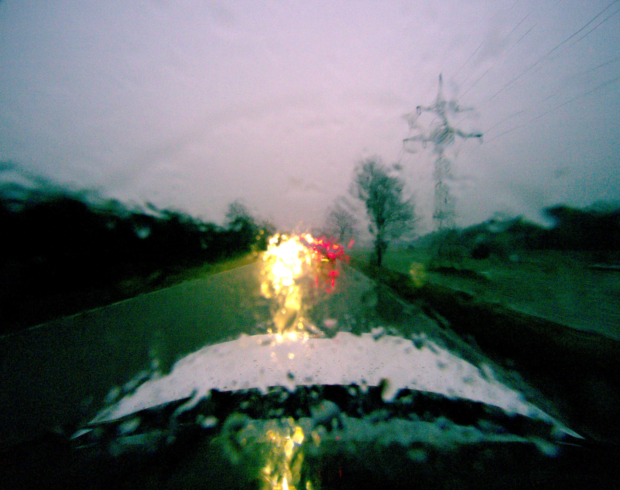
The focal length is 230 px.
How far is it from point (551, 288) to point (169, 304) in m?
33.2

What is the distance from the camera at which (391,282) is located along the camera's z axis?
8772 mm

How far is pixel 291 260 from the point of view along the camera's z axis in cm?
2585

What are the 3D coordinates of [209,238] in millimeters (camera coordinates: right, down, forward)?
(-11188, -524, 24825)

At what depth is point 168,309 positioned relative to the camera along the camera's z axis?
18.7ft

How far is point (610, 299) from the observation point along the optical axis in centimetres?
1912

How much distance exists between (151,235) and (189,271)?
3.99 metres

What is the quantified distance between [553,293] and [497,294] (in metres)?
5.36

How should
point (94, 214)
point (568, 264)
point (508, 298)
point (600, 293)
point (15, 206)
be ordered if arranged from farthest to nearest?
1. point (568, 264)
2. point (600, 293)
3. point (508, 298)
4. point (94, 214)
5. point (15, 206)

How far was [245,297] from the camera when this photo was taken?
6.74 metres

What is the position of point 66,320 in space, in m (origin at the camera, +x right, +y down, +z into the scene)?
(-5.36, 1.64, 5.02)

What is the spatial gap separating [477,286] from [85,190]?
3505cm

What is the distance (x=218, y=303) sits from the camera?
240 inches

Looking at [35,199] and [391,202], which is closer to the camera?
[35,199]

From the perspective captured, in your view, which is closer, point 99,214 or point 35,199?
point 35,199

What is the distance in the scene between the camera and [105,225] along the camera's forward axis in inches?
466

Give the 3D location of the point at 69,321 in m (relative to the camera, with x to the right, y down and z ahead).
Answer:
(-5.27, 1.65, 4.99)

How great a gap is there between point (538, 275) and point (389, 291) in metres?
39.6

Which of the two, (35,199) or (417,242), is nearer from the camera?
(417,242)

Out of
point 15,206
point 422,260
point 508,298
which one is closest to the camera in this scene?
point 422,260

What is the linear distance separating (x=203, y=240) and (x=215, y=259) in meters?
2.51

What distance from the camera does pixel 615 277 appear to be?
3000 cm

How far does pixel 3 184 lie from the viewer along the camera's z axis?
917 cm
